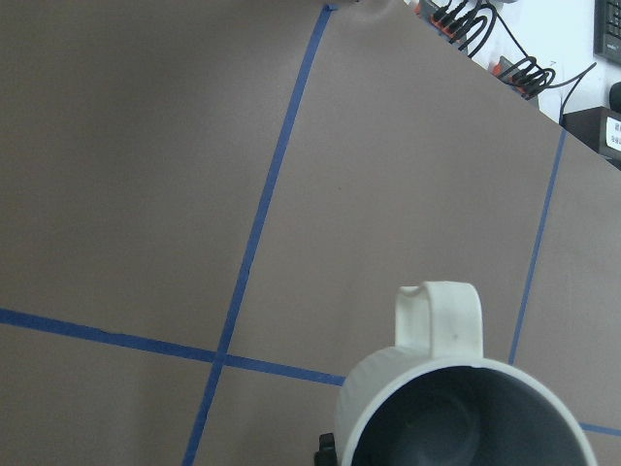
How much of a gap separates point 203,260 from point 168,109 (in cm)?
12.9

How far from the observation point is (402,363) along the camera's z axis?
187 millimetres

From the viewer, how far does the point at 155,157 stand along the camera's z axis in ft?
1.202

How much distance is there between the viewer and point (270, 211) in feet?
1.371

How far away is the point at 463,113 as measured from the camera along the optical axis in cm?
53.8

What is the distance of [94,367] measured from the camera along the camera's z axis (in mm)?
348

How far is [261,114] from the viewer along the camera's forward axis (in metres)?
0.411

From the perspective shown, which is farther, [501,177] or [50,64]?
[501,177]

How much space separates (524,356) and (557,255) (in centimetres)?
15.1

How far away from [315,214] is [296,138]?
75 millimetres

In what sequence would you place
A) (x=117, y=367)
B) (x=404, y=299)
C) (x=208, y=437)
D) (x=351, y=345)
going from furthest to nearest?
1. (x=351, y=345)
2. (x=208, y=437)
3. (x=117, y=367)
4. (x=404, y=299)

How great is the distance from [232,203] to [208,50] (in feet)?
0.430

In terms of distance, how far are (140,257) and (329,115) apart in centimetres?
22.4

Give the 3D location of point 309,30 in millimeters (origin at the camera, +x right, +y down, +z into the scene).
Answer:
(-2, -196, 432)

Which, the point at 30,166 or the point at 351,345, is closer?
the point at 30,166

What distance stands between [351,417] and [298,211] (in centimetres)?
27.7

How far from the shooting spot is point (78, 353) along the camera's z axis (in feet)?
1.122

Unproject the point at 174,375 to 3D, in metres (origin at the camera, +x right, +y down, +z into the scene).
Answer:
(-0.114, 0.117, 0.378)

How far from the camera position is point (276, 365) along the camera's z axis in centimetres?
42.4

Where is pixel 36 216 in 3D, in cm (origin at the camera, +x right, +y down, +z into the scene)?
(-19.9, -1.4, 32.7)

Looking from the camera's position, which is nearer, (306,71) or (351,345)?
(306,71)

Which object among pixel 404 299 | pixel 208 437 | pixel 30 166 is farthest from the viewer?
pixel 208 437

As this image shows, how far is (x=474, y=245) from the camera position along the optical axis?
1.819ft
